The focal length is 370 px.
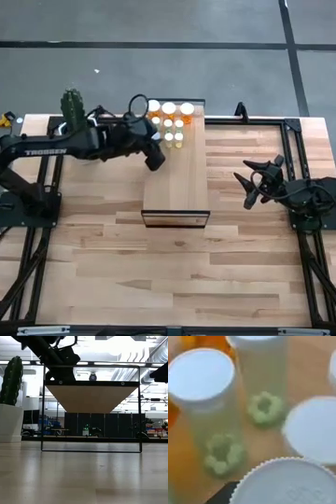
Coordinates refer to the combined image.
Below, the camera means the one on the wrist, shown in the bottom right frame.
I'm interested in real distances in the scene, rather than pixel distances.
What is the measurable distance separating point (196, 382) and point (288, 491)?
6.8 cm

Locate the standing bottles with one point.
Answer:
(168, 399)

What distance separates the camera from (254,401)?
7.23 inches

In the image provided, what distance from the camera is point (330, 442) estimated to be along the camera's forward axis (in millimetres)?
115

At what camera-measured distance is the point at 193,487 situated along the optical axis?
17.7 cm

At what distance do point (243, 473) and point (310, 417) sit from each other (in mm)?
68

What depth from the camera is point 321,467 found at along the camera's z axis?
3.16 inches

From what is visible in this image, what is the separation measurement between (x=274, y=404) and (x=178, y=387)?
0.216 ft

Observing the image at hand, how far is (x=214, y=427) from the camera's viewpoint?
149 millimetres

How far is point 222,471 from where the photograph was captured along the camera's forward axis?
176 mm

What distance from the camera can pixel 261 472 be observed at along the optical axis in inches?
3.16

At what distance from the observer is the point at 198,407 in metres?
0.133

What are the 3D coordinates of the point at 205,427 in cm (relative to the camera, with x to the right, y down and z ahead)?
(-1.8, 0.3, 14.7)

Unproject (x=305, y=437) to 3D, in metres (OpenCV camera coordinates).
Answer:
(0.017, 0.006, 0.117)
